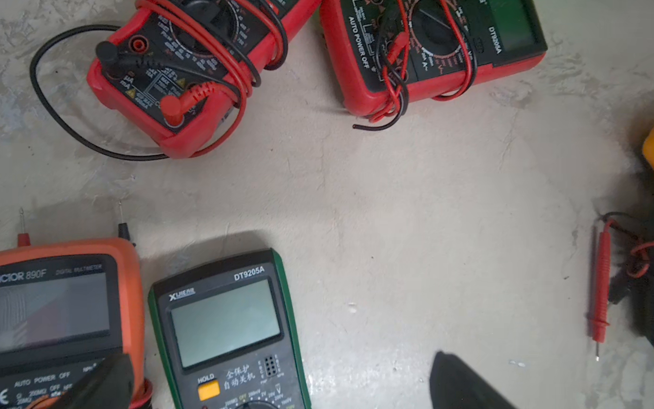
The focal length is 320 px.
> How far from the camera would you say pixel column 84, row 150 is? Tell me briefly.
The depth is 19.0 cm.
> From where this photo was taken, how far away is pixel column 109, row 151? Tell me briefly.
The depth is 18.4 cm.
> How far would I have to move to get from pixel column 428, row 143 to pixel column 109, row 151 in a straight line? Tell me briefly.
I get 23.9 cm.
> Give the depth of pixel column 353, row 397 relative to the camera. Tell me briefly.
Approximately 23.9 cm.
